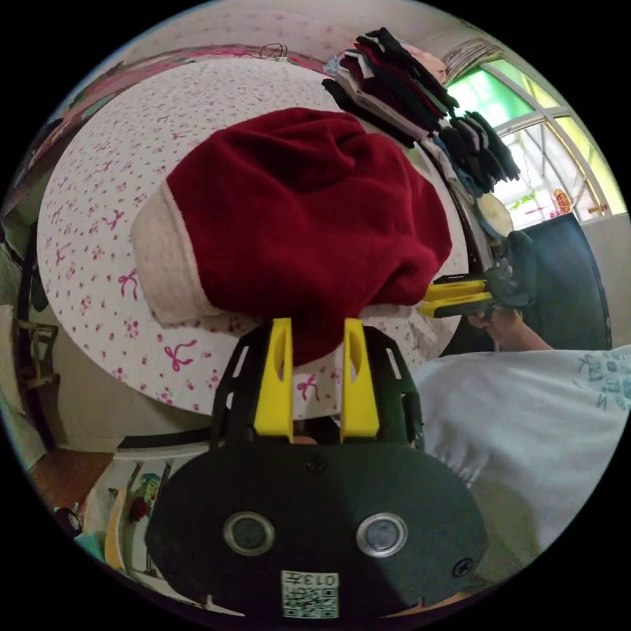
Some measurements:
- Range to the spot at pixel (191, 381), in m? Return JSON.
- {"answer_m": 0.146}
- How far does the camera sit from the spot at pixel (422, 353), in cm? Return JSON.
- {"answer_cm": 30.3}
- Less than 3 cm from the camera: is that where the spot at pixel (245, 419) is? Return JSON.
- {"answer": false}
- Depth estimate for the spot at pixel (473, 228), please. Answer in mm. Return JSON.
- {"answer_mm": 623}
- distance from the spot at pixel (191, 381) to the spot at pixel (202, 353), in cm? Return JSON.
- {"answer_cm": 2.9}
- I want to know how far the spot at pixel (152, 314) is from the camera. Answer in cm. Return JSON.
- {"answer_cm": 13.6}
